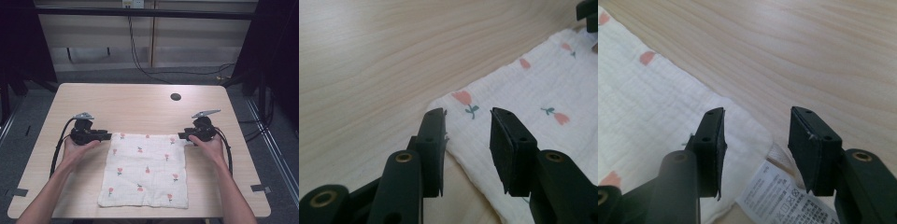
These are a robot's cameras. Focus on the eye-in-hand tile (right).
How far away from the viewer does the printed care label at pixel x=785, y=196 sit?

I'd say 11.8 cm.

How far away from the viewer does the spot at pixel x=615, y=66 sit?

I'd say 18.7 cm.

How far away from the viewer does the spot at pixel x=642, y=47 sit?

I'd say 19.3 cm.

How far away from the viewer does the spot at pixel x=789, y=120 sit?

I'd say 13.8 cm.

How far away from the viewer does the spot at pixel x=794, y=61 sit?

I'd say 16.0 cm.

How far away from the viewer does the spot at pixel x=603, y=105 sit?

I'd say 16.8 cm.

